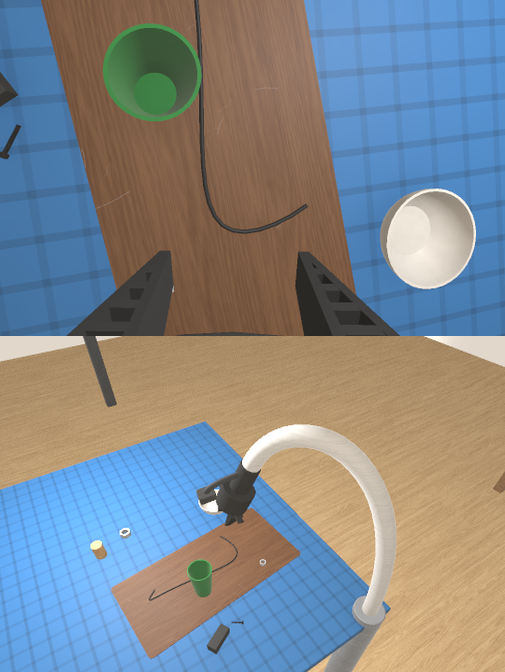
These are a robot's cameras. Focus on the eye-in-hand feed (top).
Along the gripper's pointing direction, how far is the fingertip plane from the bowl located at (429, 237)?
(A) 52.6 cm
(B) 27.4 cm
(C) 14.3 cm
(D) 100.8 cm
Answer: (B)
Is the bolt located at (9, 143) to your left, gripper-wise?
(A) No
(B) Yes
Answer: (B)
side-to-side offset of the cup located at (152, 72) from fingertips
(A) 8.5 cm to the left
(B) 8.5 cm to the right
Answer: (A)
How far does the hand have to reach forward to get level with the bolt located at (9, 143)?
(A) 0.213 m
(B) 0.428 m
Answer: (A)
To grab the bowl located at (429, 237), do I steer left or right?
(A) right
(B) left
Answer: (A)
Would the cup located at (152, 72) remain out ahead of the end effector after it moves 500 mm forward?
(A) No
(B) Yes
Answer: (A)
